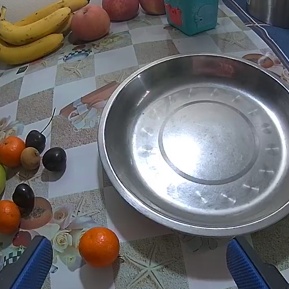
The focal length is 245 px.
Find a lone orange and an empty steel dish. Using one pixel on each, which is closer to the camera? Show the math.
Lone orange: at (99, 246), depth ~ 19.9 cm
Empty steel dish: at (206, 142), depth ~ 26.4 cm
Depths: 19.9 < 26.4
Answer: lone orange
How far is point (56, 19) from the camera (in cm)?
36.9
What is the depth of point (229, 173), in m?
0.243
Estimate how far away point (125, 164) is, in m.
0.254
